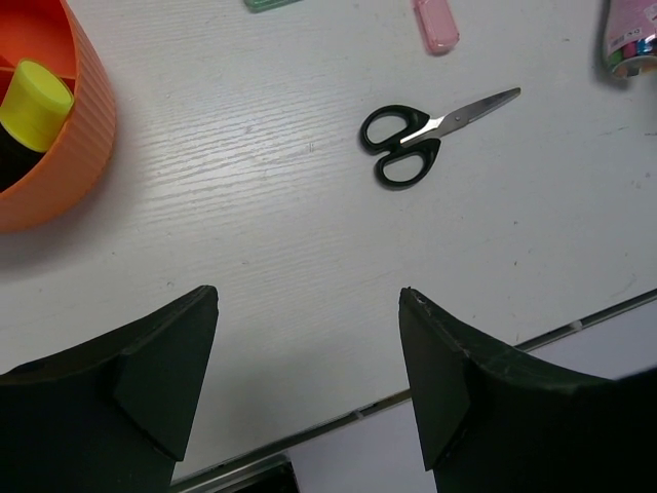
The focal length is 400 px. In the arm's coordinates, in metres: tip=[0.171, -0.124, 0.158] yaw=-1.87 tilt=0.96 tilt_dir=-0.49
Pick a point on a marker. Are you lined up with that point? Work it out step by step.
Marker: at (37, 105)
Spot straight below the gripper: (260, 283)
Error right in the picture ~ -0.110 m
Error up in the picture ~ 0.080 m
Picture right, in the arm's axes = (cos(yaw), sin(yaw)) = (cos(-1.87), sin(-1.87)) = (-0.295, -0.956)
Picture up, in the arm's axes = (-sin(yaw), cos(yaw)) = (0.956, -0.295)
Move = error right * picture right + error up * picture up = -0.110 * (-0.295, -0.956) + 0.080 * (0.956, -0.295) = (0.109, 0.082) m
Target = tip + move = (0.171, -0.124) + (0.109, 0.082) = (0.280, -0.042) m
Distance to move = sqrt(0.109**2 + 0.082**2) = 0.136 m
Lined up (within 0.02 m)? 0.136 >= 0.02, so no
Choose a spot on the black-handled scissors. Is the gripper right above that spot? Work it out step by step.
Black-handled scissors: at (412, 141)
Spot straight below the gripper: (260, 283)
Error right in the picture ~ 0.117 m
Error up in the picture ~ 0.112 m
Picture right, in the arm's axes = (cos(yaw), sin(yaw)) = (cos(-1.87), sin(-1.87)) = (-0.295, -0.956)
Picture up, in the arm's axes = (-sin(yaw), cos(yaw)) = (0.956, -0.295)
Move = error right * picture right + error up * picture up = 0.117 * (-0.295, -0.956) + 0.112 * (0.956, -0.295) = (0.073, -0.145) m
Target = tip + move = (0.171, -0.124) + (0.073, -0.145) = (0.244, -0.269) m
Distance to move = sqrt(0.073**2 + (-0.145)**2) = 0.162 m
Lined up (within 0.02 m)? 0.162 >= 0.02, so no
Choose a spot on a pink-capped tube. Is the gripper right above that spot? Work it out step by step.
Pink-capped tube: at (438, 28)
Spot straight below the gripper: (260, 283)
Error right in the picture ~ 0.138 m
Error up in the picture ~ 0.204 m
Picture right, in the arm's axes = (cos(yaw), sin(yaw)) = (cos(-1.87), sin(-1.87)) = (-0.295, -0.956)
Picture up, in the arm's axes = (-sin(yaw), cos(yaw)) = (0.956, -0.295)
Move = error right * picture right + error up * picture up = 0.138 * (-0.295, -0.956) + 0.204 * (0.956, -0.295) = (0.154, -0.192) m
Target = tip + move = (0.171, -0.124) + (0.154, -0.192) = (0.325, -0.316) m
Distance to move = sqrt(0.154**2 + (-0.192)**2) = 0.246 m
Lined up (within 0.02 m)? 0.246 >= 0.02, so no
